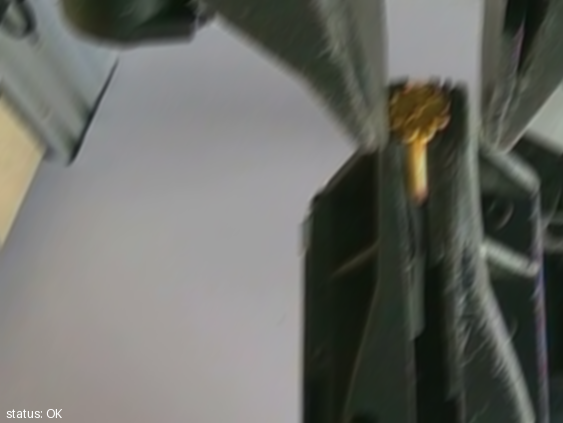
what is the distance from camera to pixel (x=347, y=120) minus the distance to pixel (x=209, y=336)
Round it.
-0.58 meters

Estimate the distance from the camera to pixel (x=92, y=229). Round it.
0.74 meters

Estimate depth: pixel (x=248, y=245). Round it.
0.73 meters

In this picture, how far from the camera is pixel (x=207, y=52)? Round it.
0.79 meters

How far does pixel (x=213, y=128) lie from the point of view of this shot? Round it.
0.77 meters

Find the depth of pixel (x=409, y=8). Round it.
0.79 meters

